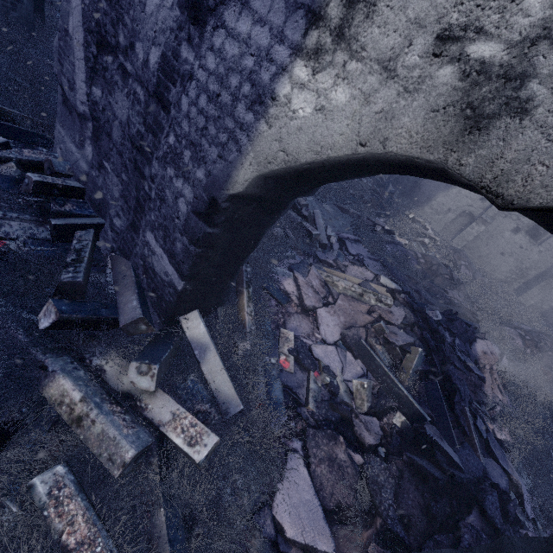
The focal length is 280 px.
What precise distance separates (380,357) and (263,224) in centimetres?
321

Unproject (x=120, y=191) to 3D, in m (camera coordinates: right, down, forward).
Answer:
(-1.73, -0.94, 3.06)

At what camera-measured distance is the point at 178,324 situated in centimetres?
305

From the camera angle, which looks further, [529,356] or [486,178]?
[529,356]

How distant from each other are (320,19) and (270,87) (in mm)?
377

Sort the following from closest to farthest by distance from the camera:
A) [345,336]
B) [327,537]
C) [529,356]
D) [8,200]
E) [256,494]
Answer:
[256,494] < [327,537] < [8,200] < [345,336] < [529,356]

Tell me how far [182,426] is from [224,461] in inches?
22.4

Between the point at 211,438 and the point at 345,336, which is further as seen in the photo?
the point at 345,336

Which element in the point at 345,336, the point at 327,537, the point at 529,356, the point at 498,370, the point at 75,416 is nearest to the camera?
the point at 75,416

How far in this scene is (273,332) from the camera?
13.0 ft

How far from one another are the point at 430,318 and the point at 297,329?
3.00 metres

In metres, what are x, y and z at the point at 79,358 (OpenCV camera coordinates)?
(-1.70, 0.70, 2.39)

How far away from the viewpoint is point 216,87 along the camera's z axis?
1782 mm

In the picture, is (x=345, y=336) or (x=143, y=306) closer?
(x=143, y=306)

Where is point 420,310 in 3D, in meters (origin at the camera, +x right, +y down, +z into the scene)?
(3.03, 0.72, 5.83)

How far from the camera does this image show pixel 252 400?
2.87m

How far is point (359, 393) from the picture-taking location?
12.8ft

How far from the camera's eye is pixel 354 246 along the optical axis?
7.59 m

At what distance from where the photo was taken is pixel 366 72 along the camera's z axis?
1232 mm

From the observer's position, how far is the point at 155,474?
2014 mm

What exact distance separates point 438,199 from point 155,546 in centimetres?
1936

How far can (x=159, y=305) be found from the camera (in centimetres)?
284

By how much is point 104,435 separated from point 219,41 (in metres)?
2.70
